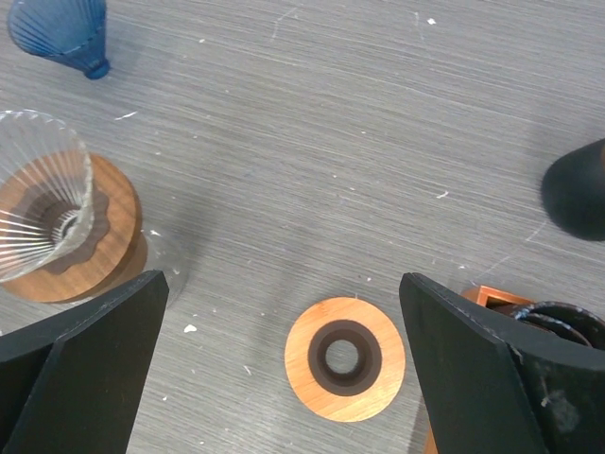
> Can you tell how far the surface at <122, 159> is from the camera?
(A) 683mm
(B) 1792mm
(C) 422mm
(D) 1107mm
C
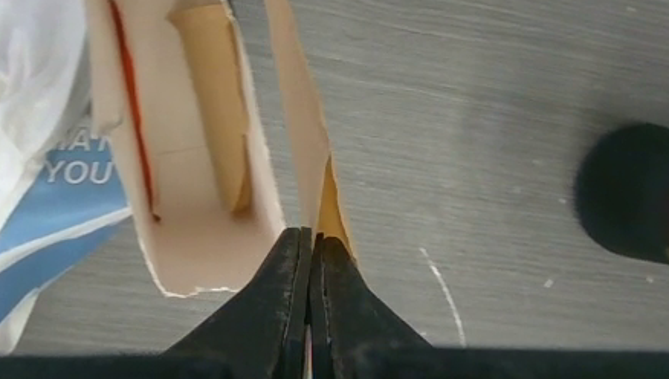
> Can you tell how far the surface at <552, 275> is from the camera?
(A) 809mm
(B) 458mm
B
